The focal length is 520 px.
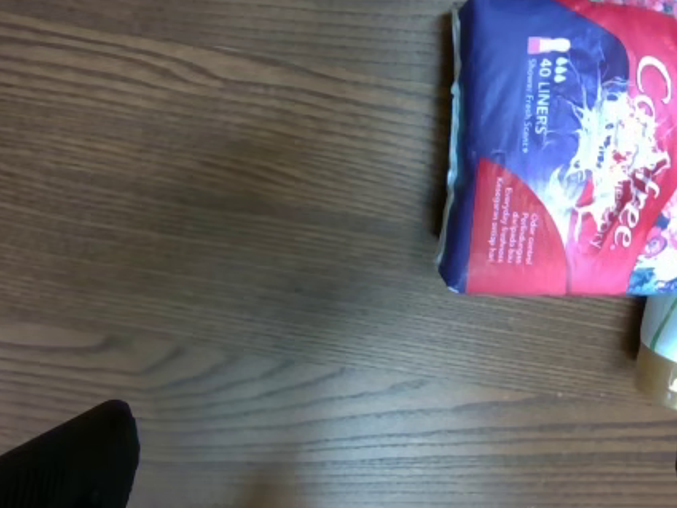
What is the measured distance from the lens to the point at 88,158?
283 millimetres

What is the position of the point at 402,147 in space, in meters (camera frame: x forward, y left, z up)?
(0.269, -0.034, 0.056)

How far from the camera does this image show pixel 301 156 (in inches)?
10.79

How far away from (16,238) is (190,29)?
0.482 feet

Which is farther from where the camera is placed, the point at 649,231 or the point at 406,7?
the point at 406,7

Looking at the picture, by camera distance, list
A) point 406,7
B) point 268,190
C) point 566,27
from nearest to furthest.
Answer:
point 566,27
point 406,7
point 268,190

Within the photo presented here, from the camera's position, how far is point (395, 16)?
25.2cm

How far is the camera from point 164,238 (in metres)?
0.292

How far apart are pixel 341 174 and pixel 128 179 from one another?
0.367 ft

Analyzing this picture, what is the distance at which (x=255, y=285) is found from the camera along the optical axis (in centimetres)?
29.5

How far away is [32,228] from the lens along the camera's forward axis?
295mm

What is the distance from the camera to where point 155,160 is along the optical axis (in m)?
0.281

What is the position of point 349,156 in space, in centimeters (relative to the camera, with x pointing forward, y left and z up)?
(27.2, -0.6, 5.1)

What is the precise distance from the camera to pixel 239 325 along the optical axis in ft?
0.992

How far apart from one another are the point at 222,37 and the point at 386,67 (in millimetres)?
82

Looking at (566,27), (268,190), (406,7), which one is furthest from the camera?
(268,190)

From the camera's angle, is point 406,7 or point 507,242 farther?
point 406,7

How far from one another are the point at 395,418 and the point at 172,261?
0.158m

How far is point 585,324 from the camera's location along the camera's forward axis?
0.288 m

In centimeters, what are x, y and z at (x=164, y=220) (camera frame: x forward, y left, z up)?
(28.9, 9.2, 1.8)

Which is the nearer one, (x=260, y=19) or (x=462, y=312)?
(x=260, y=19)

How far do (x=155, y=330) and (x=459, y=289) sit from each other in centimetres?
17.6

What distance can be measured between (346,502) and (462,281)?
0.602 ft
